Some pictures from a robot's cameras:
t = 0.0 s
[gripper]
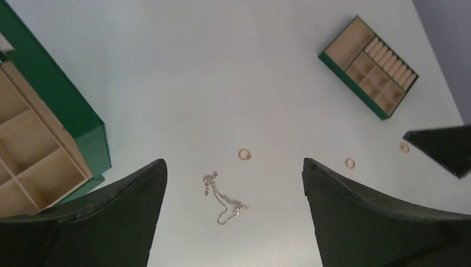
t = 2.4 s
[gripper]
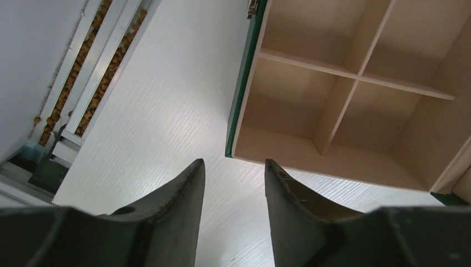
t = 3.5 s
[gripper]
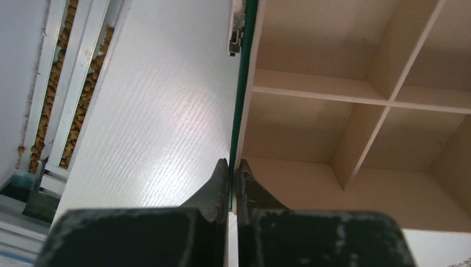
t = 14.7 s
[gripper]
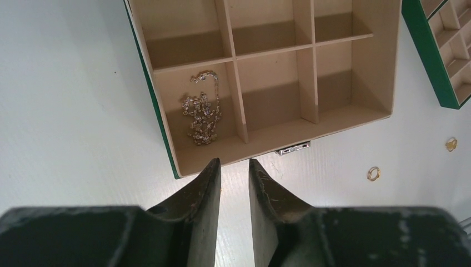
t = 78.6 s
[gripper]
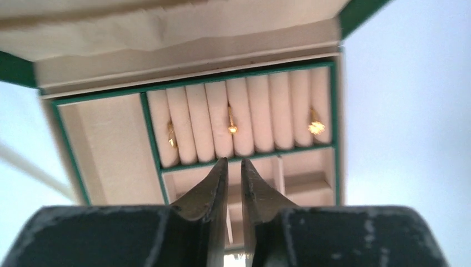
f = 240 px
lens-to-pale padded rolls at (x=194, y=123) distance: 7 inches
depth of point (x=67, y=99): 7 inches
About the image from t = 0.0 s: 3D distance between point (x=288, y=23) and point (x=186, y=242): 20 inches
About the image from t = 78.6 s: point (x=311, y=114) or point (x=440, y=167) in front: Point (x=311, y=114)
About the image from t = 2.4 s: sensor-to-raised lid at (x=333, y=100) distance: 8 inches
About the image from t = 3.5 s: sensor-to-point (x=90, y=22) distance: 6 inches
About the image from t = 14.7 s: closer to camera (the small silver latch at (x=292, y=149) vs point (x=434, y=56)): The small silver latch at (x=292, y=149)
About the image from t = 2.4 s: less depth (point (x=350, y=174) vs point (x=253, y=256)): Point (x=350, y=174)
